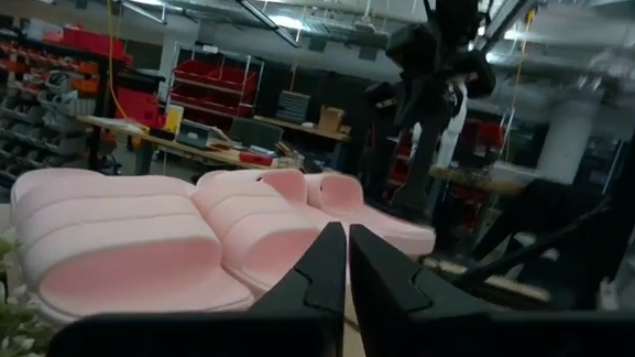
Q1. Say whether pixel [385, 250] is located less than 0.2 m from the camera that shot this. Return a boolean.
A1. True

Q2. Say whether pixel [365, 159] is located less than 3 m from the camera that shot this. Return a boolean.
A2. False

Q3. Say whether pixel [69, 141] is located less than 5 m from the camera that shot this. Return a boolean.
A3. True

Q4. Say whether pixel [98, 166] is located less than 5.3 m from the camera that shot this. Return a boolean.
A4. True

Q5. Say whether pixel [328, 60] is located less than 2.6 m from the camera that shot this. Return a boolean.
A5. False

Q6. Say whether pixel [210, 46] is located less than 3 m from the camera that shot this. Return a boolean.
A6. False

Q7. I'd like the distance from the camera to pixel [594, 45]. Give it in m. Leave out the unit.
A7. 3.79

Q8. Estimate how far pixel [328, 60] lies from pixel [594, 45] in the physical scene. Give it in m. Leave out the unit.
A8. 2.90

